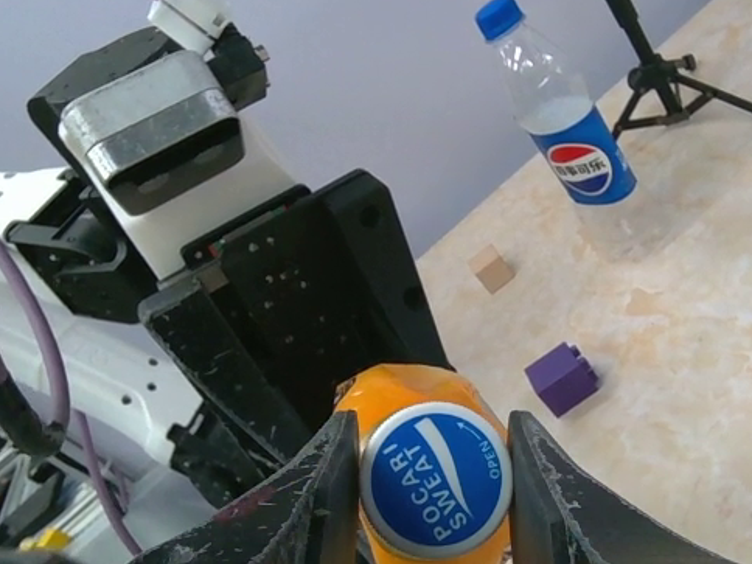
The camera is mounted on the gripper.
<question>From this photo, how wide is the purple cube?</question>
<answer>1.7 in</answer>
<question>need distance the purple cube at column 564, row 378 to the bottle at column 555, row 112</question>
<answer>7.5 in</answer>
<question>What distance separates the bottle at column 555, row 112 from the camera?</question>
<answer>19.0 in</answer>
